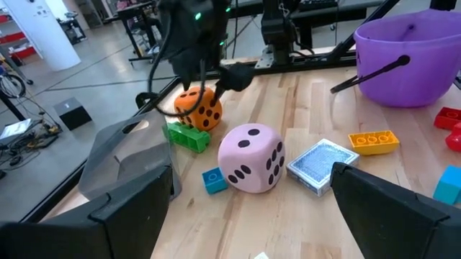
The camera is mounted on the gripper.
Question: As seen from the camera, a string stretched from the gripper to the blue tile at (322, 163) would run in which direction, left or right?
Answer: Right

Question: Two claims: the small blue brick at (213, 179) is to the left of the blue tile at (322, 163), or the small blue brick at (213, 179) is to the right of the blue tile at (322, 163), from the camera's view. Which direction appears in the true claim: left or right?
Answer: Left

